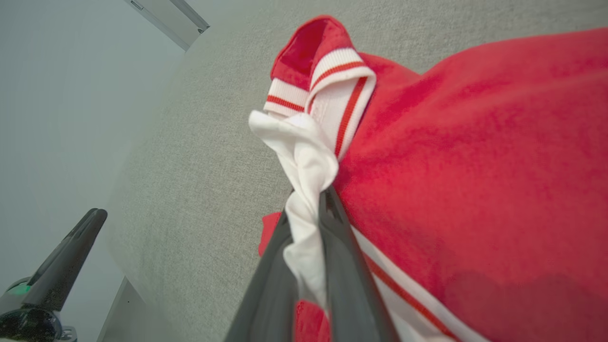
relative depth the spot at (246, 97) wrt the spot at (207, 296) - 6 centimetres
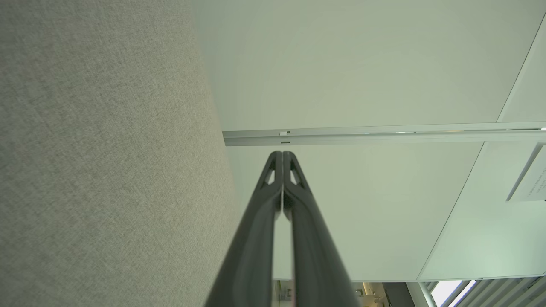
relative depth the spot at (335, 185) wrt the spot at (247, 83) - 19 centimetres
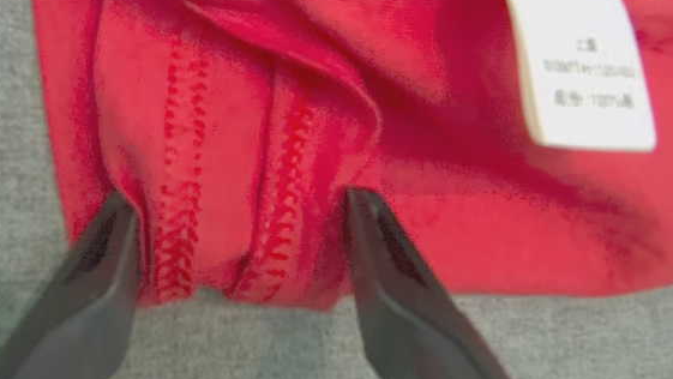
relative depth the spot at (554, 212) wrt the spot at (138, 192) - 4 centimetres
